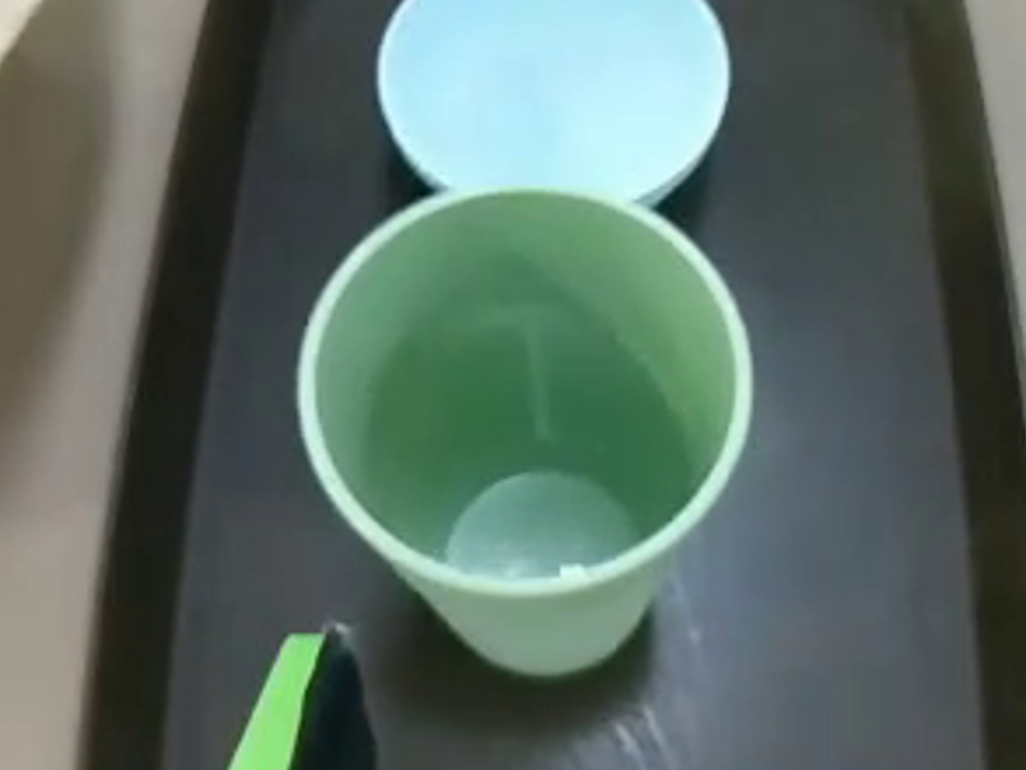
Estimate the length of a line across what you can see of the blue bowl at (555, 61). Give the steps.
True span ≈ 11.3 cm
Edges: (380, 53), (729, 77)
Apparent span = √((729 - 380)² + (77 - 53)²) = 350 px
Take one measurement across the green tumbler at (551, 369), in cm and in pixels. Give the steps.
True span ≈ 8.7 cm
Edges: (391, 569), (667, 225)
Apparent span = √((667 - 391)² + (569 - 225)²) = 441 px
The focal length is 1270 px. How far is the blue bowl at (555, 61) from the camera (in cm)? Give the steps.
Distance = focal length · true span / apparent span = 1270 · 11.3 / 350 = 41.0 cm
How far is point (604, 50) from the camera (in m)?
0.411
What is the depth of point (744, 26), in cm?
48.5
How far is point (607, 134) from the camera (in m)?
0.393
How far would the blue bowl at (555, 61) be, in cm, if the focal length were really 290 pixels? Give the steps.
Distance = focal length · true span / apparent span = 290 · 11.3 / 350 = 9.4 cm
